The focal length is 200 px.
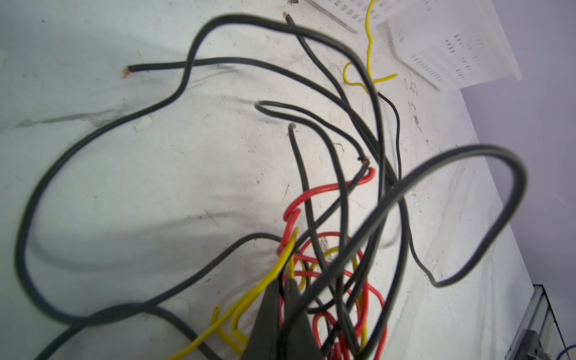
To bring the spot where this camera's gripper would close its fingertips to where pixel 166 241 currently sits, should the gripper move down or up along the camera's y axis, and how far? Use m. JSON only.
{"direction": "up", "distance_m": 0.021}

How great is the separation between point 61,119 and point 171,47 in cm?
7.0

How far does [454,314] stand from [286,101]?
0.948ft

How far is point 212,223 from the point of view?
0.376 ft

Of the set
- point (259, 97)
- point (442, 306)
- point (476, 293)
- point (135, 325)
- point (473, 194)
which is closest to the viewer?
point (135, 325)

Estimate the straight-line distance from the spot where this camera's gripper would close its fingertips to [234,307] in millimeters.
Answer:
32

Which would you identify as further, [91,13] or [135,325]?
[91,13]

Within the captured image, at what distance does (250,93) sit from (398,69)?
29.9cm

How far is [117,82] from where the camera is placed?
4.19 inches

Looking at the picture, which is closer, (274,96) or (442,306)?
(274,96)

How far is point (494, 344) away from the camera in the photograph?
267 millimetres

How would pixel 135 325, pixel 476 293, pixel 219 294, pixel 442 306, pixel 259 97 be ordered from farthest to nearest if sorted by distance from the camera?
pixel 476 293 > pixel 442 306 > pixel 259 97 > pixel 219 294 > pixel 135 325

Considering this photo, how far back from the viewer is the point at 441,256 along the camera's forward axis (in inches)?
9.82

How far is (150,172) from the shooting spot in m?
0.10

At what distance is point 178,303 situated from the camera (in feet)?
0.32

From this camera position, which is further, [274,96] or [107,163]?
[274,96]

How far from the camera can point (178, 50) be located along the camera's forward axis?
0.424 feet

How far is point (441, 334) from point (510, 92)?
623 mm

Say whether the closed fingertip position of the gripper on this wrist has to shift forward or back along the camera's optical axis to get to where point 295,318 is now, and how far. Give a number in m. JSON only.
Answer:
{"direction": "back", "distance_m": 0.029}

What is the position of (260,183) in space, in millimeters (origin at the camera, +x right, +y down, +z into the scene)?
(-15, 4, 137)

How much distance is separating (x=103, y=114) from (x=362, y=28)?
0.29 meters

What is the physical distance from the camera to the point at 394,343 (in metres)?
0.17

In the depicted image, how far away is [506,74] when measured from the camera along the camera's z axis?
0.34 m

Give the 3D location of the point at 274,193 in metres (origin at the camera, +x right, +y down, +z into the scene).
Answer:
(-0.006, 0.011, 0.141)

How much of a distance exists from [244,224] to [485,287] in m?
0.39

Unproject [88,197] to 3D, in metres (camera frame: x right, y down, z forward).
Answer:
(-0.085, 0.008, 0.089)

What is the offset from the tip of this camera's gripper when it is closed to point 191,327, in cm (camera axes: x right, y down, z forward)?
(-4.3, 1.7, 0.3)
